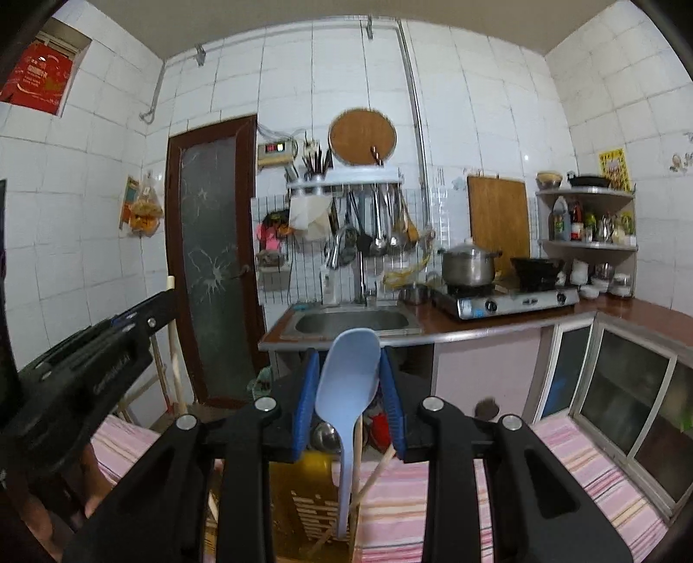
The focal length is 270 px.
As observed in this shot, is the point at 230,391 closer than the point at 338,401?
No

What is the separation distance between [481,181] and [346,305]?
1.054 m

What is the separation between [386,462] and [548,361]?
46.06 inches

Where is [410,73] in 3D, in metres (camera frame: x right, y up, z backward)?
(0.389, 1.296, -1.227)

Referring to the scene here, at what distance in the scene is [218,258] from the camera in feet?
4.710

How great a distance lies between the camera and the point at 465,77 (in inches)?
48.47

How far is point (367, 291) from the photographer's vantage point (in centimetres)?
135.7

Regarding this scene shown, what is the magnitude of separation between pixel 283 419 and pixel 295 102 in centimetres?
165.4

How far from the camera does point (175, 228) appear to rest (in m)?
1.399

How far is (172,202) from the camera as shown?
1.371m

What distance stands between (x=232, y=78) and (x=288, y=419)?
195.5 centimetres

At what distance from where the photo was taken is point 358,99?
127.2 centimetres

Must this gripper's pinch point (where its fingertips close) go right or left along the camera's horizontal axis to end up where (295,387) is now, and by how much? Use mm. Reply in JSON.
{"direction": "left", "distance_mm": 19}

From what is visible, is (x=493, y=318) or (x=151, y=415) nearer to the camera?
(x=493, y=318)

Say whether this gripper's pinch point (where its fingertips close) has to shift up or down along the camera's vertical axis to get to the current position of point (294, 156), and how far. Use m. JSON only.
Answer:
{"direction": "up", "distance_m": 0.729}

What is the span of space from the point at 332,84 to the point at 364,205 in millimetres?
805

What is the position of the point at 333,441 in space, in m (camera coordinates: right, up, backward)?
(-0.065, -0.715, -1.063)

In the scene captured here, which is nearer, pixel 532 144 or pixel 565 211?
pixel 565 211

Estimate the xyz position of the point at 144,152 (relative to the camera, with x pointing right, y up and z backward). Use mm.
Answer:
(-1422, 930, -1293)

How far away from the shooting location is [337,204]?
4.306 feet

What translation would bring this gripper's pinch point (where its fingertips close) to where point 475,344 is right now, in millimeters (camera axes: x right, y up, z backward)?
(486, -191, -784)

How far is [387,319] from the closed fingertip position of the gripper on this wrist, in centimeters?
97.9

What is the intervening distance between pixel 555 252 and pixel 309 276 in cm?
157.6

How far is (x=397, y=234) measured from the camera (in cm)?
131.5

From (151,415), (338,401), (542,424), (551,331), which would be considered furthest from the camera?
(151,415)

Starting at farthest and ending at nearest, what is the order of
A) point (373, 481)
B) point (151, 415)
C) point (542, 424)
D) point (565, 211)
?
point (151, 415) > point (565, 211) > point (542, 424) > point (373, 481)

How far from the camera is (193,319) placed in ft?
4.922
